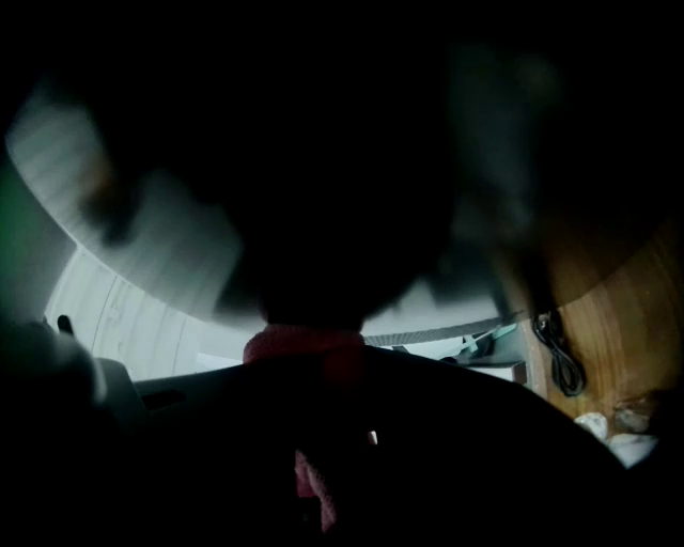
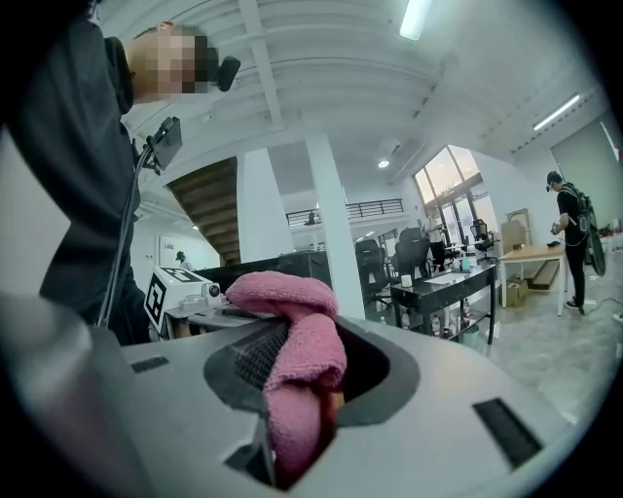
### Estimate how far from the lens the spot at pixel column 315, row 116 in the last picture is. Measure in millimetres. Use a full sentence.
The camera is separated from the spot at pixel column 315, row 116 in the last picture by 1390 mm.

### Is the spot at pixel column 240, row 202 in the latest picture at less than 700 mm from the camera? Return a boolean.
false

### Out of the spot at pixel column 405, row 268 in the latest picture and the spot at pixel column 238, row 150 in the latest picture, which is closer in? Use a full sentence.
Between the spot at pixel column 405, row 268 in the latest picture and the spot at pixel column 238, row 150 in the latest picture, the one closer to the camera is the spot at pixel column 238, row 150 in the latest picture.

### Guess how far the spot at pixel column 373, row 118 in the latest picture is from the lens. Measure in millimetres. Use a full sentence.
The distance from the camera to the spot at pixel column 373, row 118 in the latest picture is 1391 mm.

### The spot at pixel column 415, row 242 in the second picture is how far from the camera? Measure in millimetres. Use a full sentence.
Relative to the camera, the spot at pixel column 415, row 242 in the second picture sits at a depth of 1682 mm.

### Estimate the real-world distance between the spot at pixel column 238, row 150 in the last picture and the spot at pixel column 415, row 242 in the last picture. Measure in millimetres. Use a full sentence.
A straight line from the spot at pixel column 238, row 150 in the last picture to the spot at pixel column 415, row 242 in the last picture would be 2561 mm long.

